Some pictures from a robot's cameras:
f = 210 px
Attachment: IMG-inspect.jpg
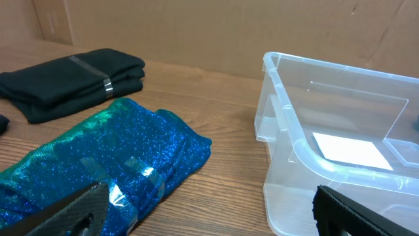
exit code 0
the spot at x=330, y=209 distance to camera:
8.2 centimeters.
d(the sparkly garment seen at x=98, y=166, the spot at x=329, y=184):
21.6 centimeters.
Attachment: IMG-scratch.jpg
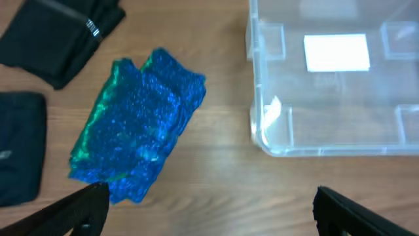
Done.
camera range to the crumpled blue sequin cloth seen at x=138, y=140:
33.1 centimeters.
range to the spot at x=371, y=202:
36.9 centimeters.
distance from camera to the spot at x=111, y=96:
34.0 centimeters.
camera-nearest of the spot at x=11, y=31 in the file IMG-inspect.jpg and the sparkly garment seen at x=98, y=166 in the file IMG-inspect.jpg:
The sparkly garment seen at x=98, y=166 in the file IMG-inspect.jpg.
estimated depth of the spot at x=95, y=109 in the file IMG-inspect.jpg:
38.4 centimeters.
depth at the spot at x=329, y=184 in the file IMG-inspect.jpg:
16.5 centimeters.
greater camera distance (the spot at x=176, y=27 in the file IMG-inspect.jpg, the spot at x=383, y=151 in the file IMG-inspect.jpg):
The spot at x=176, y=27 in the file IMG-inspect.jpg.
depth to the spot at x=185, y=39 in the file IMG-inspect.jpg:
57.0 centimeters.
